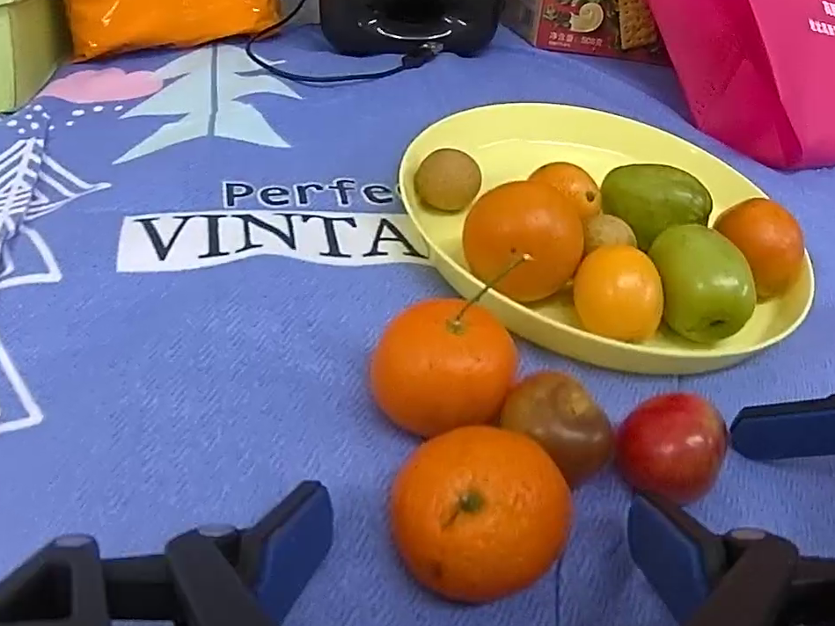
How far does the camera sit from the orange at (x=479, y=501)?

around 0.138 metres

Any idea how wide the orange at (x=479, y=501) is?

around 0.041 metres

Report the depth value at the yellow plate at (x=509, y=141).

around 0.324 metres

